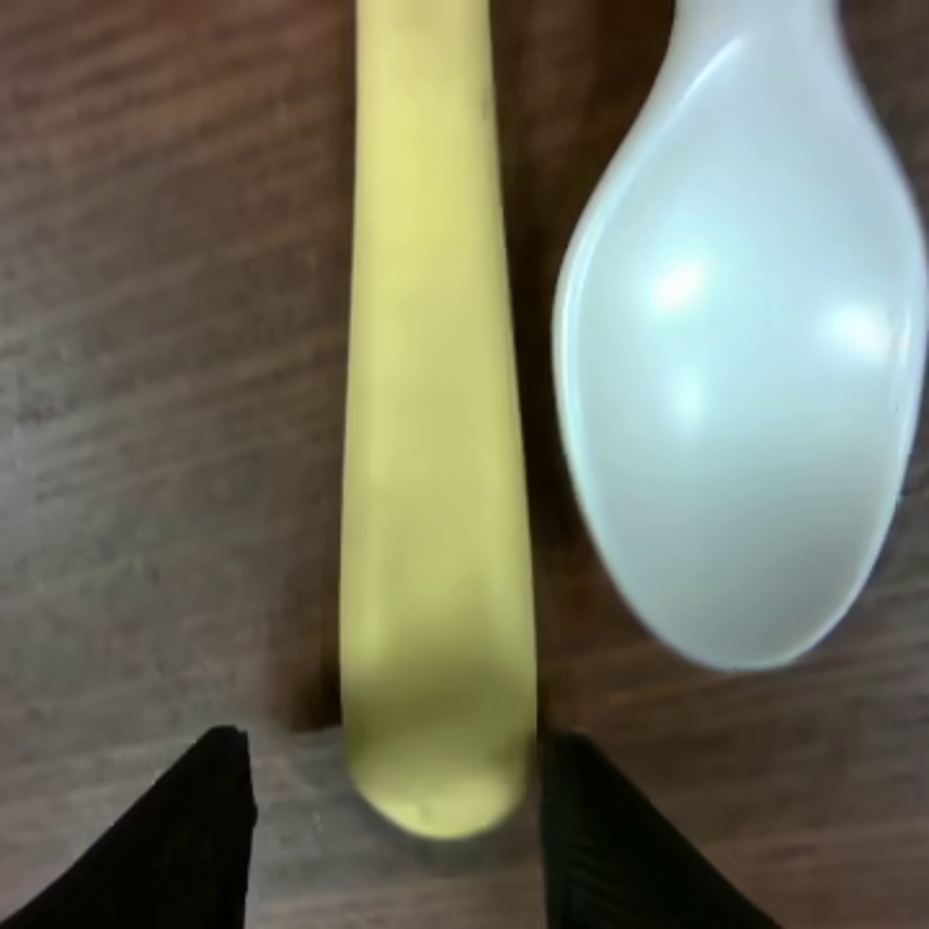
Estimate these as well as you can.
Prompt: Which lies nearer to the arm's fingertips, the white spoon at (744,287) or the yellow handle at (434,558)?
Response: The yellow handle

